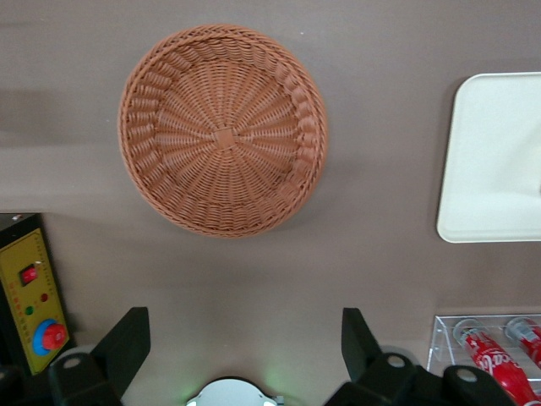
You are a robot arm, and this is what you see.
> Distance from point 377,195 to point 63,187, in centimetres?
51.8 centimetres
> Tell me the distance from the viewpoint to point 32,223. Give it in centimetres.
53.9 centimetres
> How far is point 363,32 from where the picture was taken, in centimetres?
45.8 centimetres
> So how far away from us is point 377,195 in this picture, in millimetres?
536 millimetres
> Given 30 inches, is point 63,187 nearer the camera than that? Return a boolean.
true
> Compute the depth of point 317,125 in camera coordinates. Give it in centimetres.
45.0 centimetres
